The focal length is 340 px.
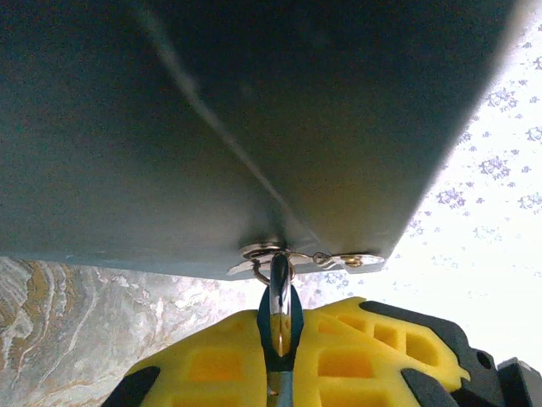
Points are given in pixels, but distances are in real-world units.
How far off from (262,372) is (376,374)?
0.02 m

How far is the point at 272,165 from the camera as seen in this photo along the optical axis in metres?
0.05

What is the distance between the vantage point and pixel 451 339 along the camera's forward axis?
116 mm

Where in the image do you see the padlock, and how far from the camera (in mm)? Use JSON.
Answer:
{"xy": [268, 321], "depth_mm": 82}

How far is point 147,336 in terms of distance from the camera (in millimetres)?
154

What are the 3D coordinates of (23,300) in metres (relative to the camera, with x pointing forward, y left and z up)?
(0.097, 0.072, -0.028)

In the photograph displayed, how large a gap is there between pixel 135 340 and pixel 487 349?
0.68 metres

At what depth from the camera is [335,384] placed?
58 millimetres

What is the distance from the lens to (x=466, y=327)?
615 millimetres

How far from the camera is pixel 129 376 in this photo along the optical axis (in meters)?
0.06

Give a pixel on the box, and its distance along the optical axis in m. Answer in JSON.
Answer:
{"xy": [210, 127], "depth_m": 0.041}

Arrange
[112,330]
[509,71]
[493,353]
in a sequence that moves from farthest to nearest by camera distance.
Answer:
[493,353]
[509,71]
[112,330]

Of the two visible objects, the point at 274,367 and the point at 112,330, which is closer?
the point at 274,367

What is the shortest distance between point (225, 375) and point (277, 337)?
0.047ft

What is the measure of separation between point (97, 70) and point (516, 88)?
71.2 cm

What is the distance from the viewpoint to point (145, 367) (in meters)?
0.06

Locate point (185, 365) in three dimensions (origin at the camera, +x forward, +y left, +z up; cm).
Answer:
(6.4, 1.6, -3.1)

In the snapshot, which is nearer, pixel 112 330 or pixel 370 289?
pixel 112 330

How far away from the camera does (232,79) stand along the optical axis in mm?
34
